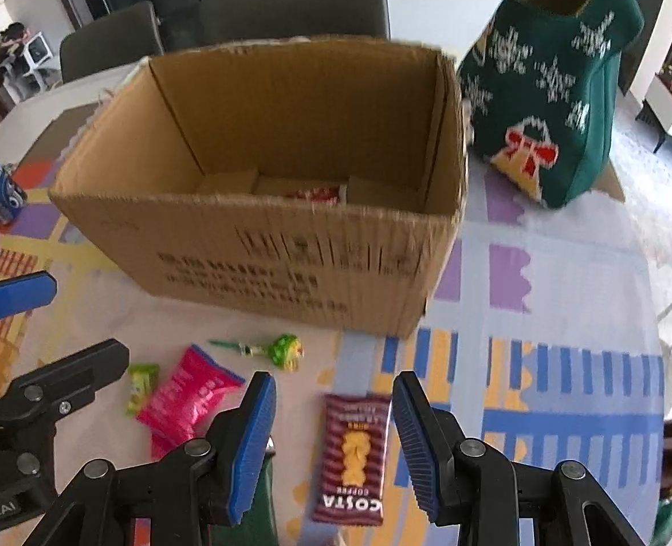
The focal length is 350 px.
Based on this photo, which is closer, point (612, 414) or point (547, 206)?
point (612, 414)

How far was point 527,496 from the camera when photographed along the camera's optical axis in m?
0.060

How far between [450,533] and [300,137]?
327 mm

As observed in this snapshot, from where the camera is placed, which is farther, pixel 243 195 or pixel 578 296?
pixel 243 195

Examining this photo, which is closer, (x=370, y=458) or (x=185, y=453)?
(x=185, y=453)

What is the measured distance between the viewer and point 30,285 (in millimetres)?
124

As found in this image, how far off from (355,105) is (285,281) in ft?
0.475

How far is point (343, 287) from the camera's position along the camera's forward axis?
18.8cm

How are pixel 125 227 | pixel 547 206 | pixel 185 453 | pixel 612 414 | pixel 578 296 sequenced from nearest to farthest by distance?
1. pixel 185 453
2. pixel 125 227
3. pixel 612 414
4. pixel 578 296
5. pixel 547 206

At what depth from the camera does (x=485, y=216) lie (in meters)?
0.305

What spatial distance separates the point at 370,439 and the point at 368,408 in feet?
0.069

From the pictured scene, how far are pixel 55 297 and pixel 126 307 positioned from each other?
0.116m

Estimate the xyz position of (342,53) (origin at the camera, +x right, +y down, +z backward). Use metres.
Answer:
(0.005, -0.148, -0.205)

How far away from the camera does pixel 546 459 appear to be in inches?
7.89

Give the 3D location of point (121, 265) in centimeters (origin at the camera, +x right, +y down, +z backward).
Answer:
(-16.4, -0.7, -23.4)

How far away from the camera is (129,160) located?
23.3 centimetres

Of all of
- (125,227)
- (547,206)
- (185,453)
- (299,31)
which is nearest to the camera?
(185,453)

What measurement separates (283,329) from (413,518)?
17.1 cm

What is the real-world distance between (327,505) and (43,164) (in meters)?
0.665

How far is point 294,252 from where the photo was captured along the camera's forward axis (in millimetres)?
163

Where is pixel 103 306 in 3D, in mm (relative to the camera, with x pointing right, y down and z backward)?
(-226, 30, -290)

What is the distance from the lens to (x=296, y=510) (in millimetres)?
202

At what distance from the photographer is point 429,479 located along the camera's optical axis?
0.071 m
